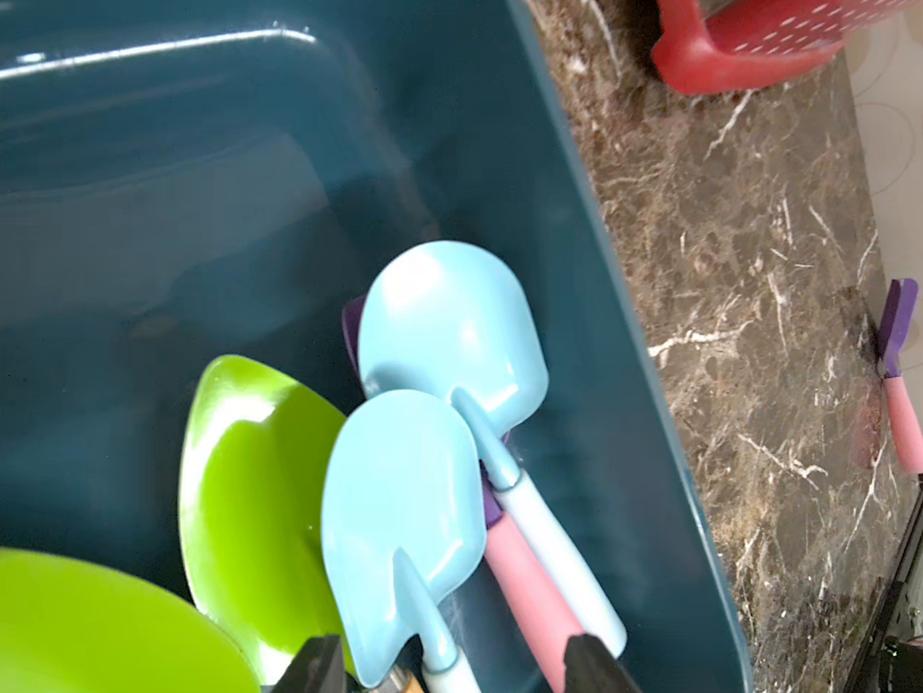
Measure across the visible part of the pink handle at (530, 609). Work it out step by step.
True span: about 2.2 cm
Edges: (514, 618), (560, 593)
Span in pixels = sqrt((560 - 514)^2 + (618 - 593)^2) = 52 px
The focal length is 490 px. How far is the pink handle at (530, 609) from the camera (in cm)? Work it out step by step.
Depth = focal length * true span / span in pixels = 490 * 2.2 / 52 = 20.7 cm
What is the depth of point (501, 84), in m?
0.156
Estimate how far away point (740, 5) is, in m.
0.260
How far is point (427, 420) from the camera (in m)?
0.168
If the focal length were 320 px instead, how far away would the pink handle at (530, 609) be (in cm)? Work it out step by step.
Depth = focal length * true span / span in pixels = 320 * 2.2 / 52 = 13.5 cm
